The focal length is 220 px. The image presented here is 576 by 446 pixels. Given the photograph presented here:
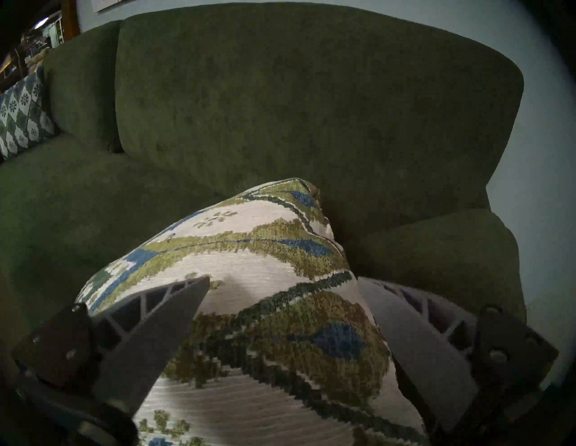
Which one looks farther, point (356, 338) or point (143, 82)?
point (143, 82)

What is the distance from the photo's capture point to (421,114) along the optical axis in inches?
12.05

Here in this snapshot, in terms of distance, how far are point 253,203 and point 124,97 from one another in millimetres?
650

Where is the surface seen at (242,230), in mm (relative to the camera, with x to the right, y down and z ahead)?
(-33, 8, 174)

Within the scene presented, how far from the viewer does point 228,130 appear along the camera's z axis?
1.487ft

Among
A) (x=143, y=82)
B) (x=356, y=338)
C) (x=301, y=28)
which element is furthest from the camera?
(x=143, y=82)

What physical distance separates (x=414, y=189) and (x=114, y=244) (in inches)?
24.53

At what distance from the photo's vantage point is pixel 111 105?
60.9cm

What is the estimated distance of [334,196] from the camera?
1.374 feet

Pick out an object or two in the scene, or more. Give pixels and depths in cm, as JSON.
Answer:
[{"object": "pillow", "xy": [265, 280], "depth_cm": 13.2}]

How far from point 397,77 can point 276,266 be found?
34.5 cm

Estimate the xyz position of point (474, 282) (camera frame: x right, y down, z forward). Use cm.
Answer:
(19.7, 6.4, 19.7)

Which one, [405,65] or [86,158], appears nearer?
[405,65]

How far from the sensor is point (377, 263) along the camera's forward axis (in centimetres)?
30.7

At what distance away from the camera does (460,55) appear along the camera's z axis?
0.843ft

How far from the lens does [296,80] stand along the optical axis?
36.0cm

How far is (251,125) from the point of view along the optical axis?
0.428 metres

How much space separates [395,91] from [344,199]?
19.7 cm
